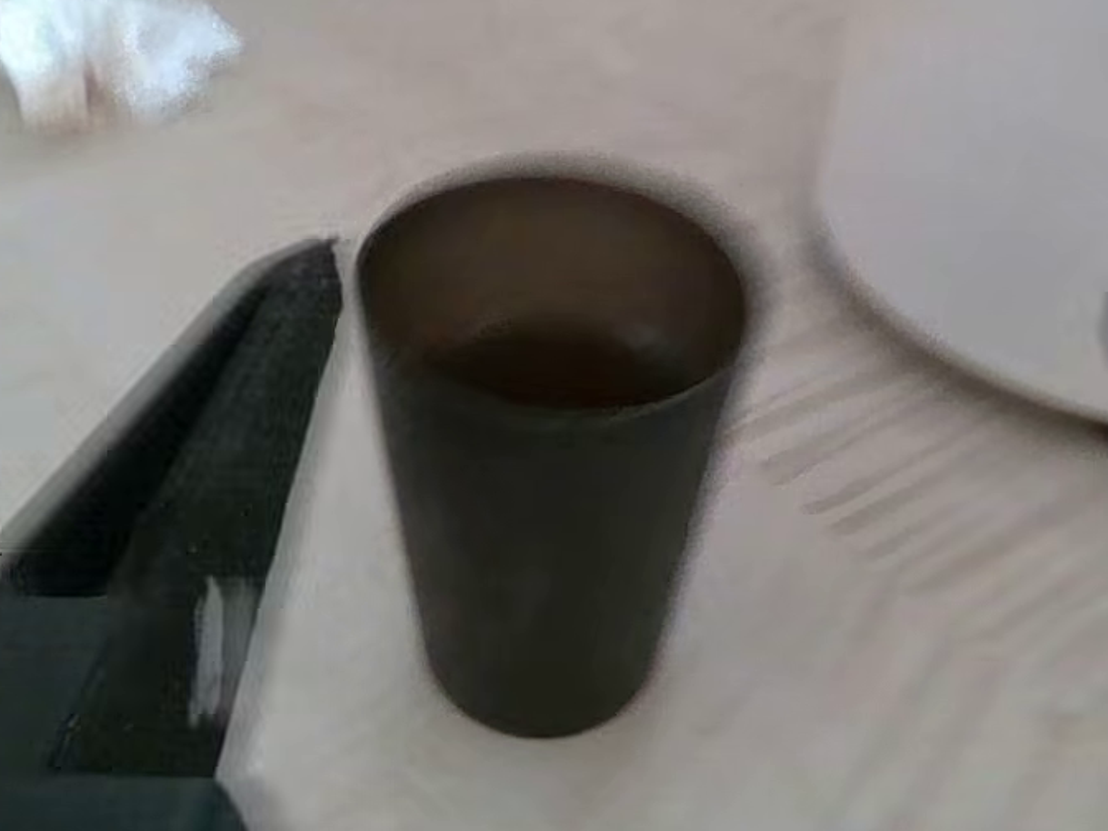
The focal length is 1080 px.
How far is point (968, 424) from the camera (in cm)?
35.4
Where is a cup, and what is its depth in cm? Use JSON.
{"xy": [549, 286], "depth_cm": 24.7}
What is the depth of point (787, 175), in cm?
46.7
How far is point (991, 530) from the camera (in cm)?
31.8
